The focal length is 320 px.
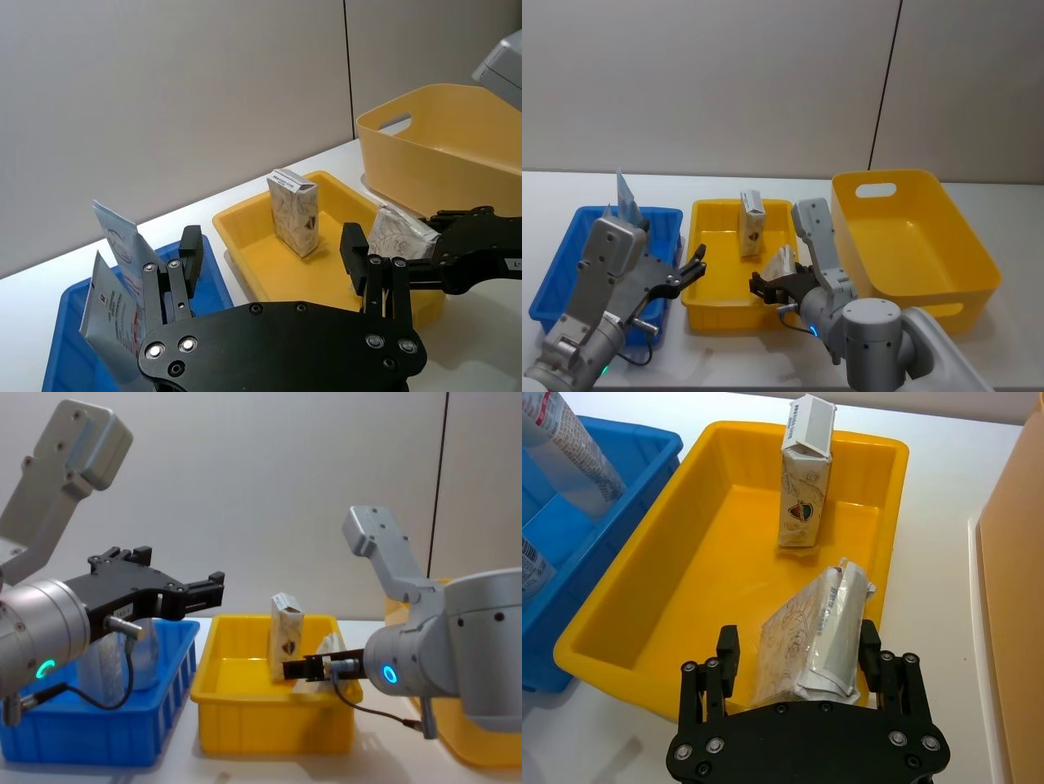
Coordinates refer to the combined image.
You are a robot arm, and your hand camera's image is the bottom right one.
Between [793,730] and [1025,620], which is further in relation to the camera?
[1025,620]

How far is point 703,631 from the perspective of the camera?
0.260 metres

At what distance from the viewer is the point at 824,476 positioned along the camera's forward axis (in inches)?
8.79

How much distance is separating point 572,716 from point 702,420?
36.6cm

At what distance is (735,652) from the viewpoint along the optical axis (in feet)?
0.535

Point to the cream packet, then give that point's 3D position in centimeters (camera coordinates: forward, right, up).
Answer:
(824, 612), at (15.3, 1.9, -1.2)

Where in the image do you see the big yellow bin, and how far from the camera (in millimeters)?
[710, 580], 285 millimeters

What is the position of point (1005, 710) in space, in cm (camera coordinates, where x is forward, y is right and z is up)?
(20.4, 14.2, -7.9)

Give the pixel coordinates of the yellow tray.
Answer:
[644,571]

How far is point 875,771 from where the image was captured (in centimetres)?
9.5

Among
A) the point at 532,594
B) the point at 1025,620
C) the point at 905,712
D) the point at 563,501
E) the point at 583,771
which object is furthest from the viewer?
the point at 563,501

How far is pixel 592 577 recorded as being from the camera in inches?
9.33

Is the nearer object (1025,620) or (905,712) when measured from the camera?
(905,712)

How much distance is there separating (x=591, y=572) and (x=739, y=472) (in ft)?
0.566

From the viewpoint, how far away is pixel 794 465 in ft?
0.713

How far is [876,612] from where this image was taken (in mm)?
197

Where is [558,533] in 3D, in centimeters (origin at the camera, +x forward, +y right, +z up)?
(32.8, -23.4, 5.7)

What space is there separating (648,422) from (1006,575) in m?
0.446

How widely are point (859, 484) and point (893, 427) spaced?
14.2 centimetres

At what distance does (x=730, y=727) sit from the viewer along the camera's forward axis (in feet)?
0.363
